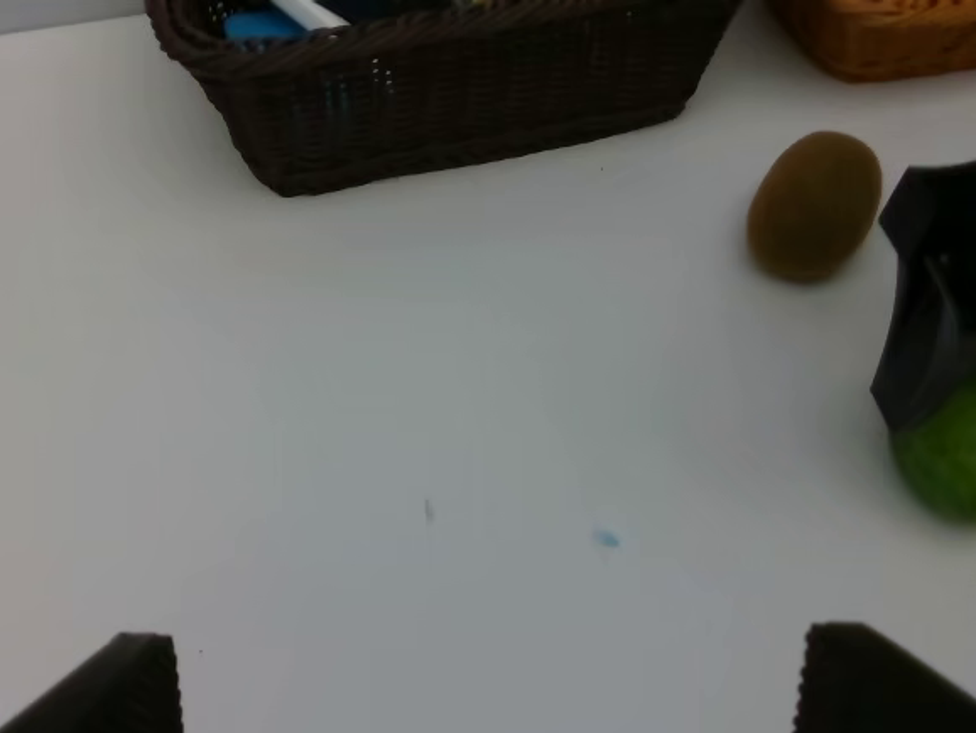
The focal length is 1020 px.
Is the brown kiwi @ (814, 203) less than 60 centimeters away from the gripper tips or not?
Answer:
yes
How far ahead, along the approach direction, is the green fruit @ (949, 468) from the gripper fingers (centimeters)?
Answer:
Approximately 24.0 centimeters.
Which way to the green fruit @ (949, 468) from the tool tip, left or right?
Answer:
I'm going with right.
